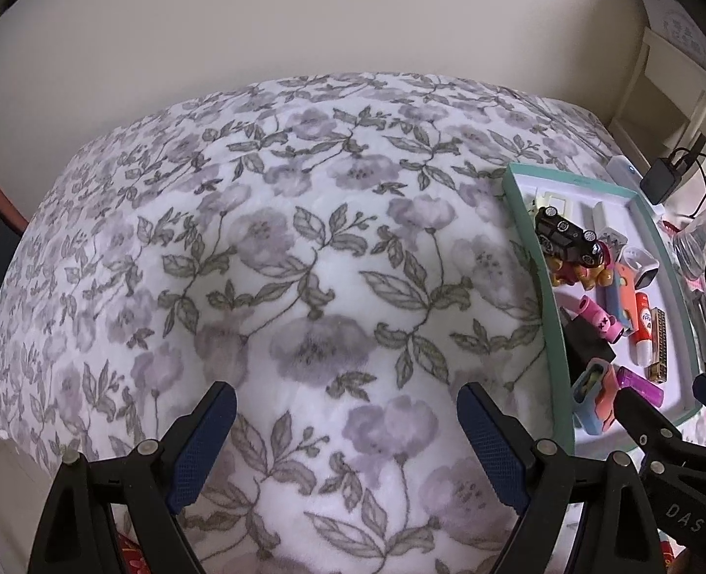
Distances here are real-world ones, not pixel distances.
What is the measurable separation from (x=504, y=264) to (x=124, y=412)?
0.386 m

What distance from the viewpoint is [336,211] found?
29.2 centimetres

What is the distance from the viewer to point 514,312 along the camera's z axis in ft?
0.763

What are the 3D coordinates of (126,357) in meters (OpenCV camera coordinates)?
(-0.225, 0.067, 0.231)

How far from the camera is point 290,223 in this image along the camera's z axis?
0.944 feet

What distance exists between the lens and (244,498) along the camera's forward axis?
0.175 metres

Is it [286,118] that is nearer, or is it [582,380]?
[582,380]

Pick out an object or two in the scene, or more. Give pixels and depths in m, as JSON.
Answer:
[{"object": "tray", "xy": [549, 310], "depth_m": 0.211}]

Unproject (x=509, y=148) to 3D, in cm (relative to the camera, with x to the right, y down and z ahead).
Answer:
(20.9, -18.7, 33.3)

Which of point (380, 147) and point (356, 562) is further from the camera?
point (380, 147)

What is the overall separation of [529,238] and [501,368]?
0.401ft

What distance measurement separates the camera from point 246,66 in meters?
0.437

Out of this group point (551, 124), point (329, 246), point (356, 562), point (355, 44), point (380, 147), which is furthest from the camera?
point (355, 44)

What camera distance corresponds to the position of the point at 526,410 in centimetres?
19.4

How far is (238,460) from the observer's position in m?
0.189

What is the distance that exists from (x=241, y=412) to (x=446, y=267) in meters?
0.210

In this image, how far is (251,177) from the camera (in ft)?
1.070

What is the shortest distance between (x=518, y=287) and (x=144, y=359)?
1.158ft
